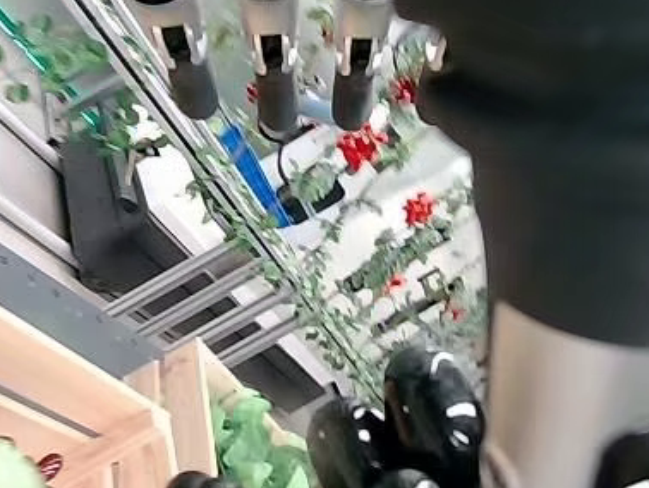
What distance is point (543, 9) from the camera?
0.165 ft

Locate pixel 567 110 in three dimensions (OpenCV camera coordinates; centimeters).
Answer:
(2.4, -1.3, 5.3)

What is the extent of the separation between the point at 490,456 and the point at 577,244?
0.122ft

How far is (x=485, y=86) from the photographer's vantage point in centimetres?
6.0

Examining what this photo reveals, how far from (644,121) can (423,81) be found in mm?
28

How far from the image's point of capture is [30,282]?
601 millimetres

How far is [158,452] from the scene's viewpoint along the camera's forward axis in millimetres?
402

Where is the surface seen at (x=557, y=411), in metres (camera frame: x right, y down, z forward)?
(0.029, 0.021, 0.066)

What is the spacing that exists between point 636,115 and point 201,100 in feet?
0.47

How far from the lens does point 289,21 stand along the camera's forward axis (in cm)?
16.6

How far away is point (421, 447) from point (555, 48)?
8.2 cm

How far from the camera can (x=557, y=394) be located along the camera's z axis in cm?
6.5

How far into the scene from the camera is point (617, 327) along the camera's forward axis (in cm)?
5.9

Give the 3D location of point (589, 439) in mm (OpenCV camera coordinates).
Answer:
(33, 24, 65)

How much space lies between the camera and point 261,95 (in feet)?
0.63

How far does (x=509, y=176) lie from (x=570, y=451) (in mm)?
36

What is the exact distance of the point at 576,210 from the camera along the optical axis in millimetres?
56
